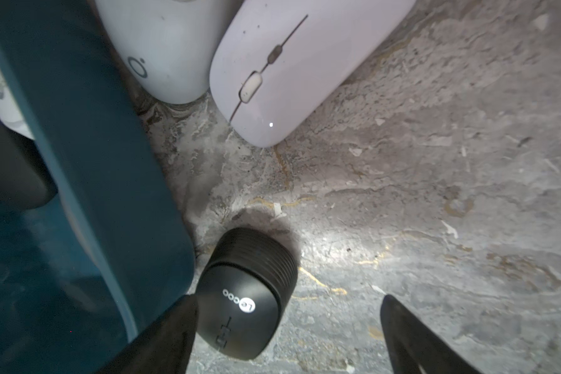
Looking at this photo, which side of the flat lilac mouse near <292, 72> holds the rounded pale mouse near <163, 49>, left or right?
=> left
An arrow in the image starts at the rounded pale mouse near <163, 49> and ends at the flat lilac mouse near <292, 72>. Ignoring vertical movement, which way does it point, left or right?
=> right
